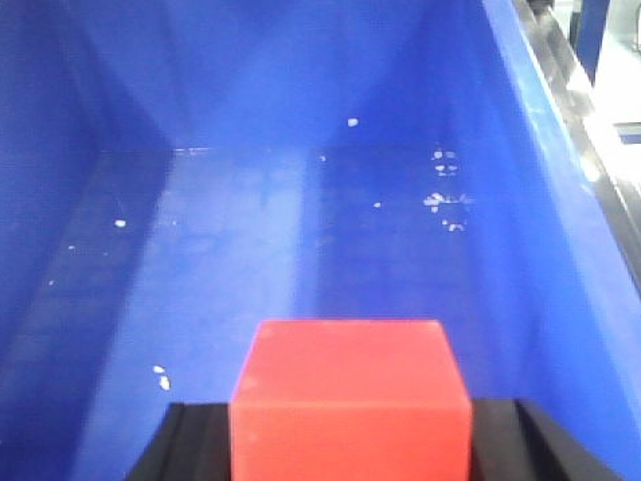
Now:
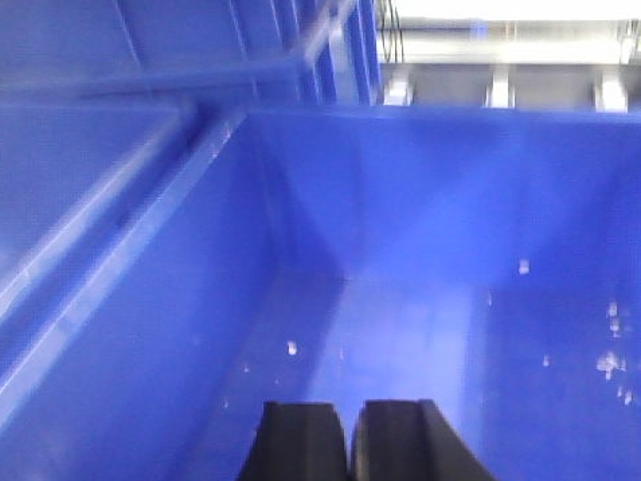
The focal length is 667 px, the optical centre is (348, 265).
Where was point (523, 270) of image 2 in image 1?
[352, 125]
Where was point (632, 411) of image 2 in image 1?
[456, 236]
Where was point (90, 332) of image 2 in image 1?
out of view
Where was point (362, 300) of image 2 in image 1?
[194, 171]
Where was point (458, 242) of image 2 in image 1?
[285, 101]
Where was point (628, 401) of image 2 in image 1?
[452, 227]
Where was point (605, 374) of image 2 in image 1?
[431, 207]
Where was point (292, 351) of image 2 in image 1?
[120, 223]
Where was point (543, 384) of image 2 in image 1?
[375, 225]
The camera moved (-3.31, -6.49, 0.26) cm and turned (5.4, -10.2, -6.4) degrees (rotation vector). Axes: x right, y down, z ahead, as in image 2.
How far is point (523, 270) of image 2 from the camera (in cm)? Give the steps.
Match in image 1: (352, 125)
Lens distortion: small
Corrected for the turn = (352, 125) rotated by (-5.4, 10.2, 6.4) degrees = (483, 196)
Shift in y = 196 - 270 = -74 px
Pixels from centre = 196 - 265 = -69 px
Depth = (focal length × move down - pixels from centre × move ahead) / shift = (667 × (-6.49) - (-69) × 0.26) / (-74) = (-4328.83 - (-17.94)) / (-74) = -4310.89 / (-74) = 58.3 cm
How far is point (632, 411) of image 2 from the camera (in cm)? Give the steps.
Match in image 1: (456, 236)
Lens distortion: small
Corrected for the turn = (456, 236) rotated by (-5.4, 10.2, 6.4) degrees = (582, 319)
Shift in y = 319 - 411 = -92 px
Pixels from centre = 319 - 265 = 54 px
Depth = (focal length × move down - pixels from centre × move ahead) / shift = (667 × (-6.49) - 54 × 0.26) / (-92) = (-4328.83 - 14.04) / (-92) = -4342.87 / (-92) = 47.2 cm
